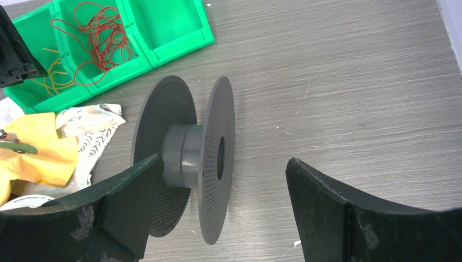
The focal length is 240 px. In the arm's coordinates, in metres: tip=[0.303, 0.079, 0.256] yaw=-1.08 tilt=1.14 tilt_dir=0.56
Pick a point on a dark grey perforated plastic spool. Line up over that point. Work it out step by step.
Dark grey perforated plastic spool: pixel (191, 154)
Going straight down, the gripper lands at: (250, 183)
Error right in the picture ≈ -0.055 m
Error up in the picture ≈ 0.026 m
Picture right, in the arm's axes = (cos(yaw), sin(yaw)) = (cos(-1.08), sin(-1.08)) = (0.471, -0.882)
Picture up, in the arm's axes = (-sin(yaw), cos(yaw)) = (0.882, 0.471)
Move = error right × picture right + error up × picture up = -0.055 × (0.471, -0.882) + 0.026 × (0.882, 0.471) = (-0.003, 0.061) m
Goal = tip + move = (0.303, 0.079) + (-0.003, 0.061) = (0.300, 0.140) m
Length of the move = √((-0.003)² + 0.061²) = 0.061 m
Already lined up (within 0.02 m)? 0.061 ≥ 0.02, so no
